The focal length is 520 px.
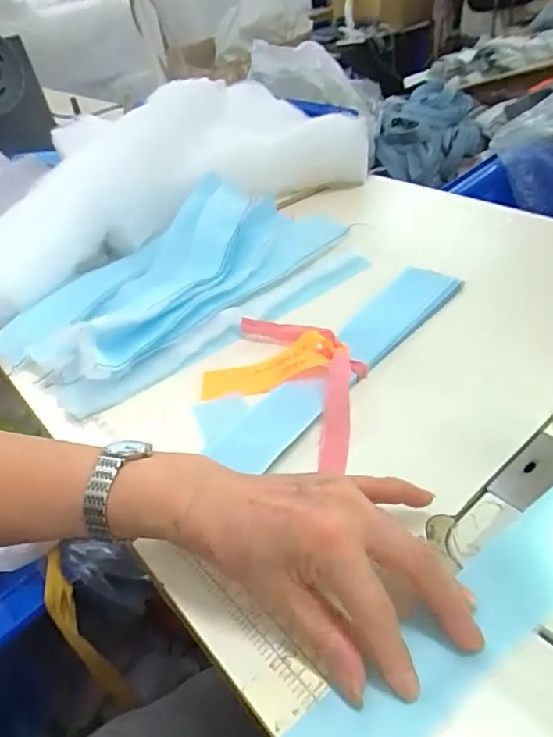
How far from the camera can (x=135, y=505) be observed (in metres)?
0.256

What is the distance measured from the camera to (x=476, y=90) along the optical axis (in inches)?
58.17

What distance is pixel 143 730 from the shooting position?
38.1 cm

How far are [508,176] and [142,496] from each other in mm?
955

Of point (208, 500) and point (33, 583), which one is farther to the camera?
point (33, 583)

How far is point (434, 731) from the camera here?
220 mm

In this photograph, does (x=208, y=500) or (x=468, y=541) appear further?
(x=468, y=541)

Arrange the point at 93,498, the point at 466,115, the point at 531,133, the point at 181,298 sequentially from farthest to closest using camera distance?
the point at 466,115, the point at 531,133, the point at 181,298, the point at 93,498

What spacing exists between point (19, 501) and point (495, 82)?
5.466 ft

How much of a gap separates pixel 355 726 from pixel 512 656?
0.258 feet

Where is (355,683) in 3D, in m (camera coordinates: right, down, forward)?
(0.035, 0.139, 0.228)

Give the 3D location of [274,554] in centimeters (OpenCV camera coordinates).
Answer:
(-0.1, 8.5, 23.6)

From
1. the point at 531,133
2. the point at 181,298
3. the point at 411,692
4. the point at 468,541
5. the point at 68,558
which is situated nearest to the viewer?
the point at 411,692

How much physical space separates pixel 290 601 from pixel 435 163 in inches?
53.77

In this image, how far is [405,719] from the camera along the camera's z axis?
0.225 metres

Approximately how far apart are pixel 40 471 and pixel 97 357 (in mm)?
141

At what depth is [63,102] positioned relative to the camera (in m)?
1.189

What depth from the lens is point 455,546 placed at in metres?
0.285

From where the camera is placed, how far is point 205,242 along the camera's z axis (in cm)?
52.2

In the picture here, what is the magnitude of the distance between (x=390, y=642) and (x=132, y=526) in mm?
133

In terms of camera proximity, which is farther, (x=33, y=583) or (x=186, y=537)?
(x=33, y=583)

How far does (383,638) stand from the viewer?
22.3cm

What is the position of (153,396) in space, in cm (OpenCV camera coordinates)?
(-10.0, 2.3, 42.2)
